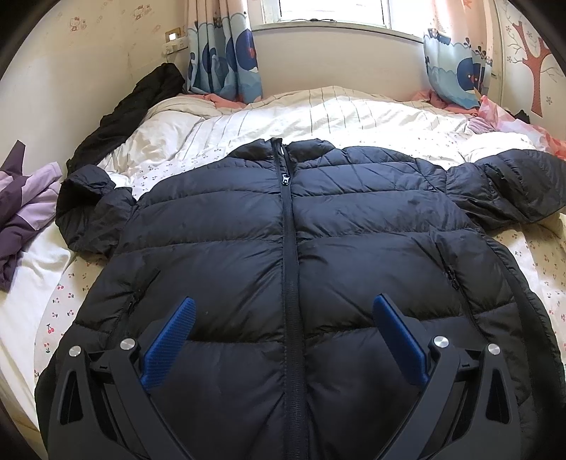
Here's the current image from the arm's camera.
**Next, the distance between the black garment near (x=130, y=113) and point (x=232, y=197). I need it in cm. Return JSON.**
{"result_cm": 64.2}

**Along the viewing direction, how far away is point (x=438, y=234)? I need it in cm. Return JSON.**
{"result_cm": 17.2}

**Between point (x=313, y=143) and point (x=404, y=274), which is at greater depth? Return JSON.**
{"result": "point (x=313, y=143)"}

